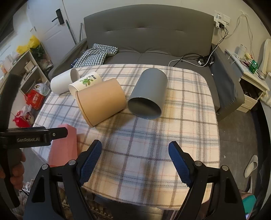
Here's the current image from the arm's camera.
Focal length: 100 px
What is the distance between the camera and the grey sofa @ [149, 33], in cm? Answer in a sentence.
From where the picture was taken, the grey sofa @ [149, 33] is about 64.9 cm away.
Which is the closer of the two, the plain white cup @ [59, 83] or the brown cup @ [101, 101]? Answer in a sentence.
Of the plain white cup @ [59, 83] and the brown cup @ [101, 101], nearest the camera position is the brown cup.
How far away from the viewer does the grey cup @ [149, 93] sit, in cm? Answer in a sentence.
Measured from the camera, the grey cup @ [149, 93] is 17.9 cm away.
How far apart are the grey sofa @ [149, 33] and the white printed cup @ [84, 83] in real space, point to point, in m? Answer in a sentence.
The distance from the grey sofa @ [149, 33] to the white printed cup @ [84, 83] is 0.733 m.
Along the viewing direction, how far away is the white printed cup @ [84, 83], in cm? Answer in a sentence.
Looking through the camera, the white printed cup @ [84, 83] is about 23.5 cm away.
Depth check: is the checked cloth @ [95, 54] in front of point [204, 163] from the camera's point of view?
No
